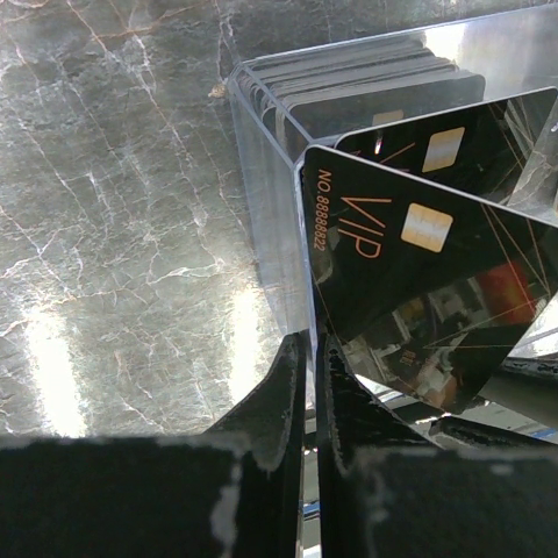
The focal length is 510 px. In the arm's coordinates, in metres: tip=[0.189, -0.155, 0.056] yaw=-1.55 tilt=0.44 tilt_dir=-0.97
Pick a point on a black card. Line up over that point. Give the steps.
Black card: pixel (440, 270)
Spot straight below the gripper: (262, 252)
Error right in the picture ~ 0.024 m
Error up in the picture ~ 0.036 m, ignoring height (the point only appears below the landing spot because of the viewpoint)
Picture right, in the arm's axes = (cos(yaw), sin(yaw)) = (cos(-1.55), sin(-1.55)) = (0.021, -1.000)
Picture up, in the arm's axes = (-sin(yaw), cos(yaw)) = (1.000, 0.021)
Move = error right * picture right + error up * picture up = 0.024 * (0.021, -1.000) + 0.036 * (1.000, 0.021) = (0.037, -0.023) m
Goal = tip + move = (0.189, -0.155) + (0.037, -0.023) = (0.226, -0.178) m
Distance to move = sqrt(0.037**2 + (-0.023)**2) = 0.044 m
Lined up before moving (within 0.02 m)? 0.044 >= 0.02, so no
